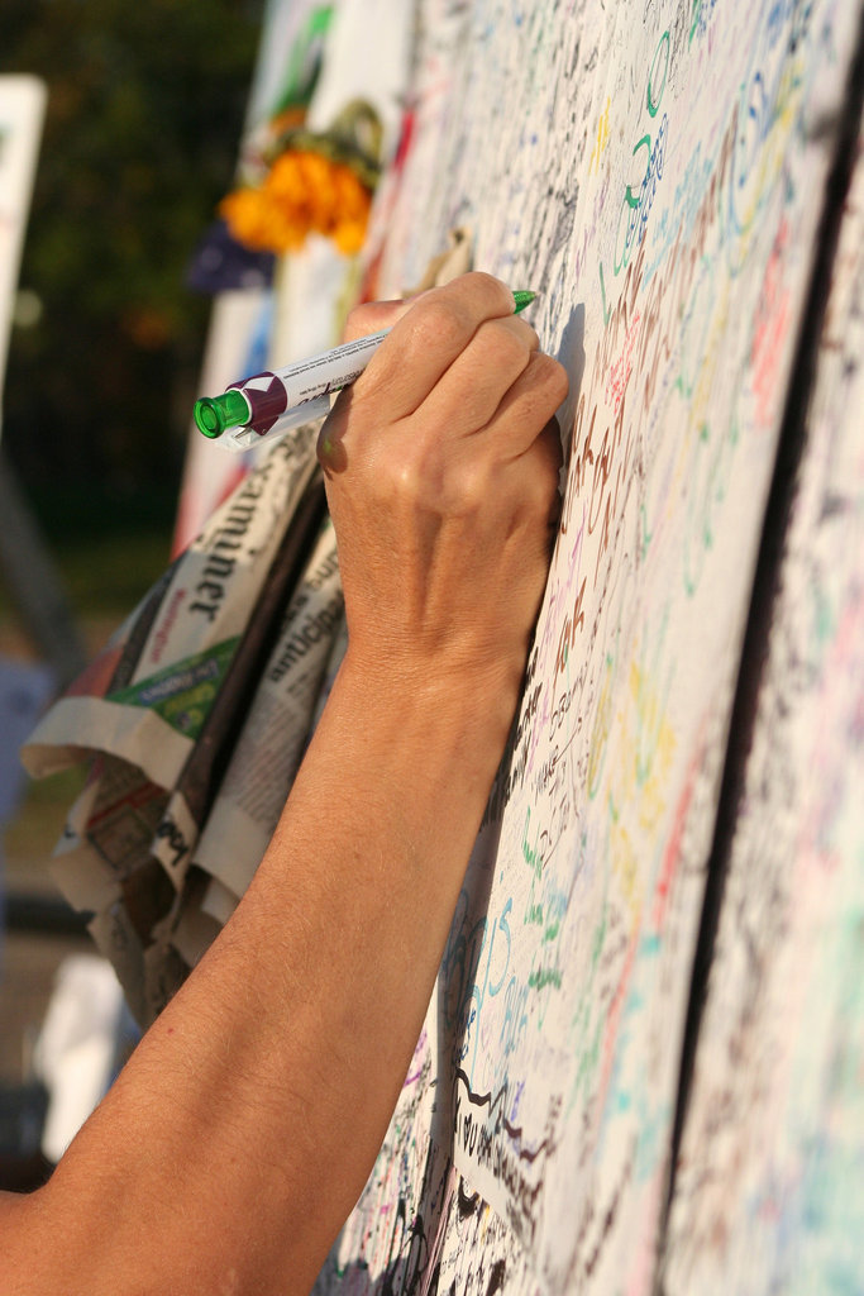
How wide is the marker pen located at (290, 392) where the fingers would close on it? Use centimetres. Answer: I'd estimate 1.7 centimetres.
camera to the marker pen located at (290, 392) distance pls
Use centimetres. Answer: Estimated at 58.8 centimetres.
